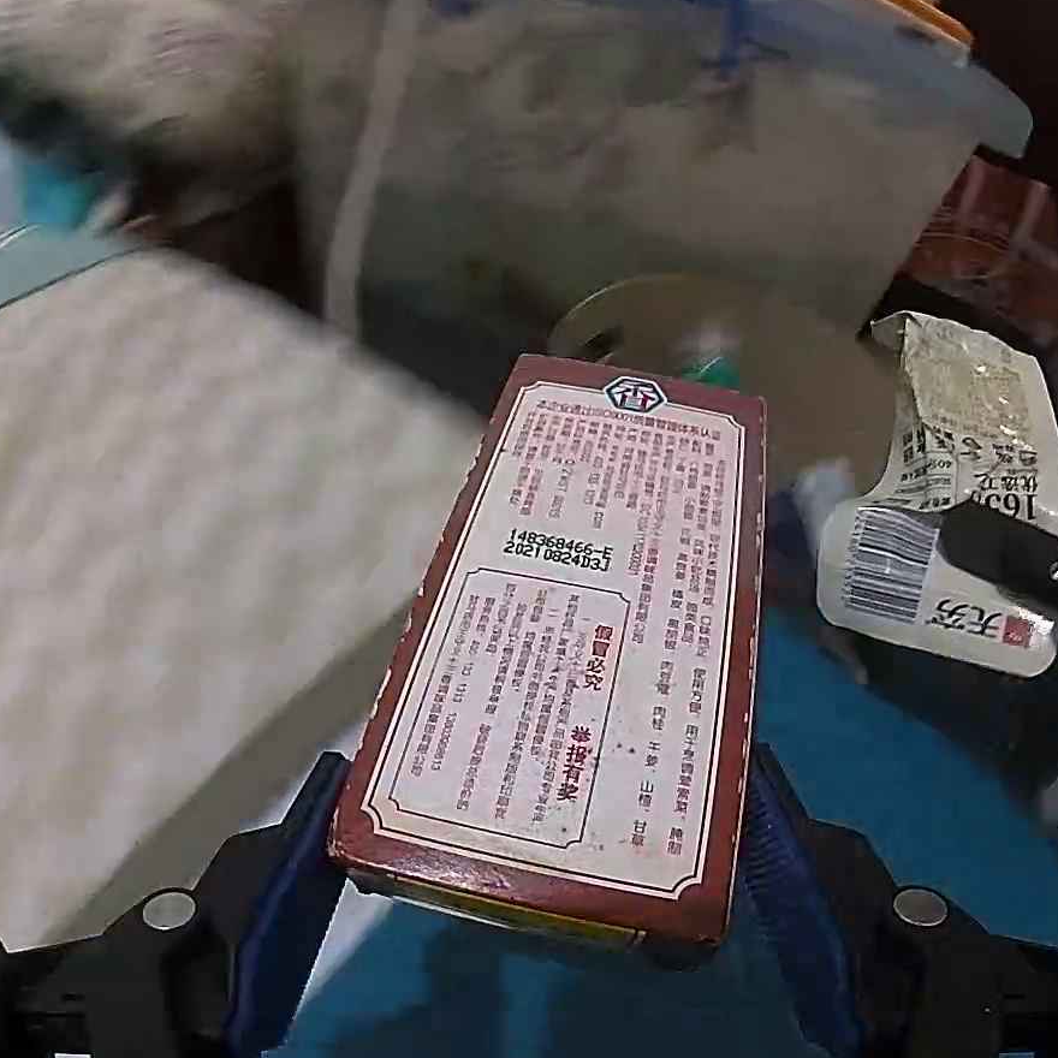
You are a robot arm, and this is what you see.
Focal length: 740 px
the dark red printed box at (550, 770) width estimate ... 6.0 centimeters.
